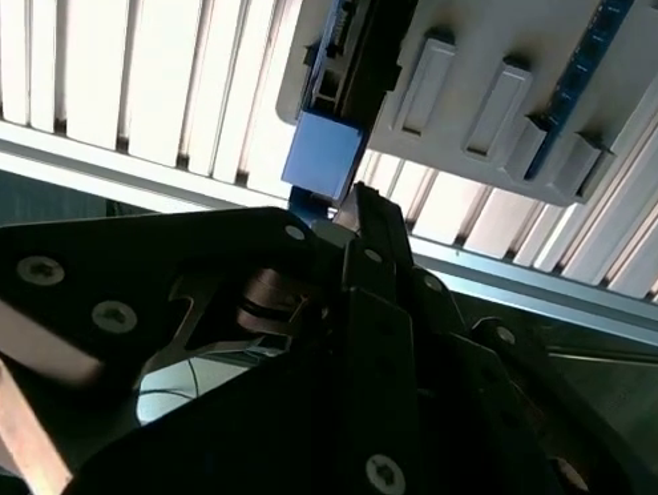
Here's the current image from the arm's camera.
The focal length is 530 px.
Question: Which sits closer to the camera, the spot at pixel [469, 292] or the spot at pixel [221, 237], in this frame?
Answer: I'd say the spot at pixel [221, 237].

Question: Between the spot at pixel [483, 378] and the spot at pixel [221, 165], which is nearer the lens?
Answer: Pretty sure it's the spot at pixel [483, 378].

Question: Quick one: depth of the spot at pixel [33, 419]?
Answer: Close to 69 millimetres.

